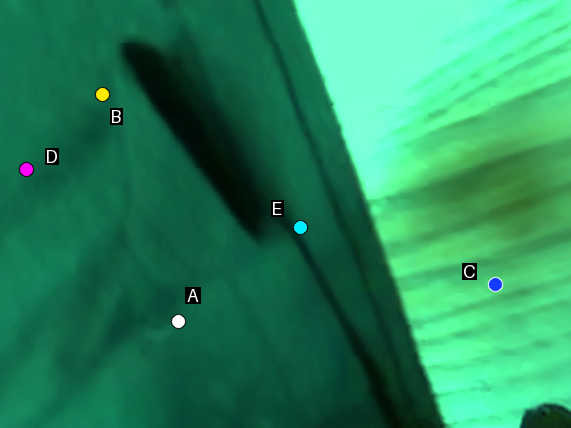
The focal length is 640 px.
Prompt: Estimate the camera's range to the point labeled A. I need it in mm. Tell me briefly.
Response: Depth: 153 mm.

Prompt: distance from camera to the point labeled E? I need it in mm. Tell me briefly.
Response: Somewhere near 144 mm.

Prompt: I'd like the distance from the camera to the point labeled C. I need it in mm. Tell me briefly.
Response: Looks like 137 mm.

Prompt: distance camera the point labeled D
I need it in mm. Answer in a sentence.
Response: The camera is 155 mm from the point labeled D.

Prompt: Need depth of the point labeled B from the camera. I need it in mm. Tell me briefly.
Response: 148 mm, roughly.

